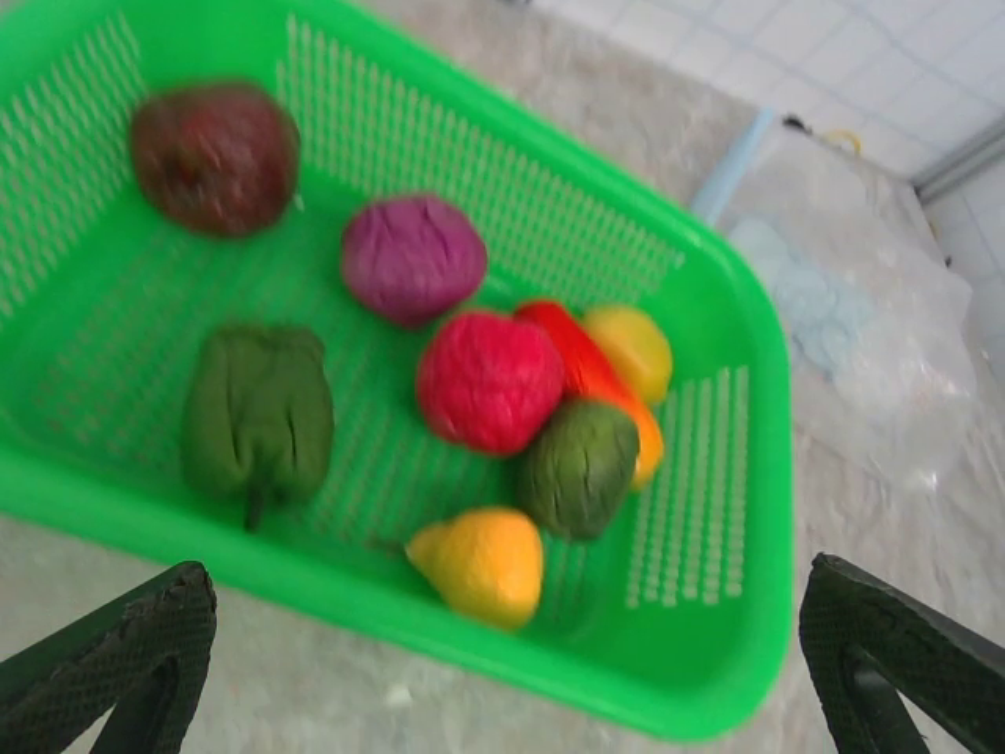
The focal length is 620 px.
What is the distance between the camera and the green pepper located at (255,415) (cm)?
Roughly 23.1 cm.
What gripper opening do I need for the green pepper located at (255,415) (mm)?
Roughly 56 mm.
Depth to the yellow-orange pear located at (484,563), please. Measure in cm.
Roughly 26.0 cm.
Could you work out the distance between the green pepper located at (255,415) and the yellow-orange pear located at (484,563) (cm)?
Roughly 11.1 cm.
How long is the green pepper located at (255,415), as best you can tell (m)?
Roughly 0.081 m.
